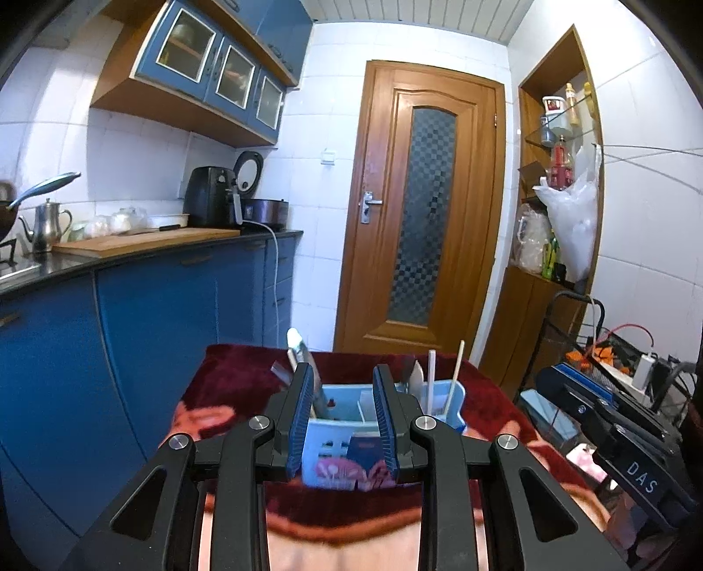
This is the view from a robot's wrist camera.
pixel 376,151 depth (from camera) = 1333 millimetres
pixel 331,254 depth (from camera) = 1562 millimetres
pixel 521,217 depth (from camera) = 1098 millimetres
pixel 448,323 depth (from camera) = 1528 millimetres
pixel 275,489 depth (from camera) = 242 millimetres
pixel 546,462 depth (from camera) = 272 millimetres
